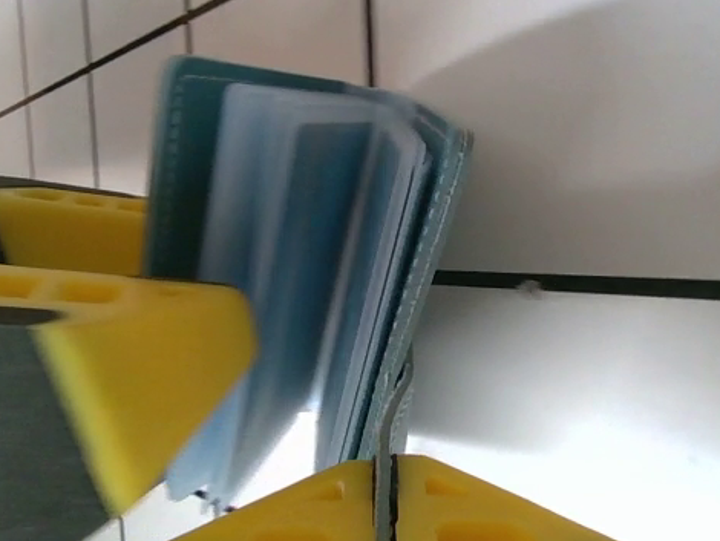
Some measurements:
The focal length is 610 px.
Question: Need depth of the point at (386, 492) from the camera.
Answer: Looks like 7.7 cm.

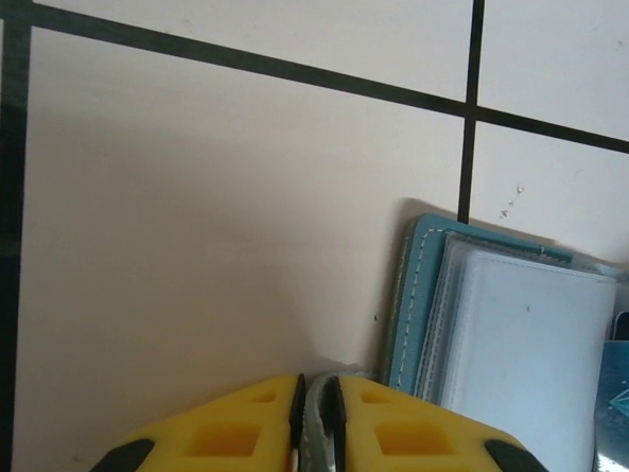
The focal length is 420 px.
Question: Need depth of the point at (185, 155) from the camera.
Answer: Looks like 8.2 cm.

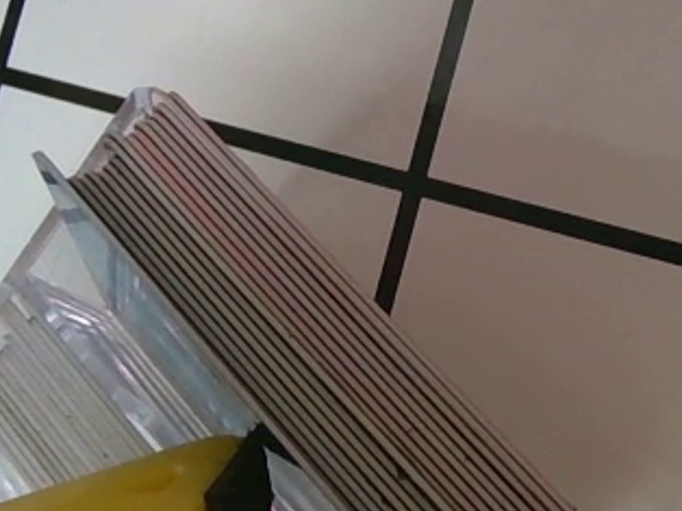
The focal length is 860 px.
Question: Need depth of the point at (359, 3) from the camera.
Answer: Looks like 16.8 cm.

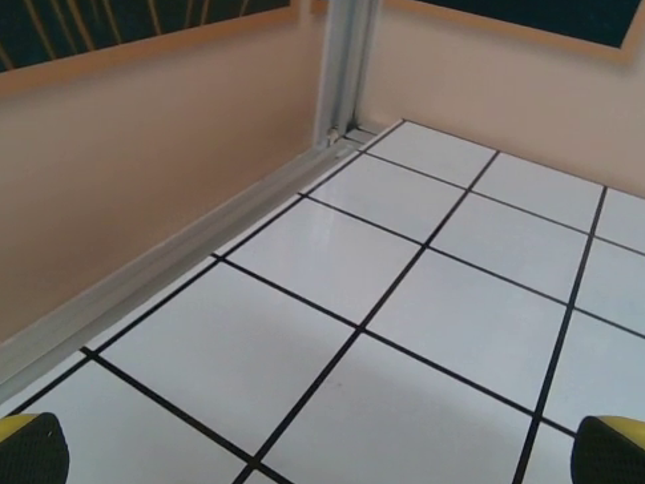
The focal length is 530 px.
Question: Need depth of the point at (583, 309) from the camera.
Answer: Looks like 33.5 cm.

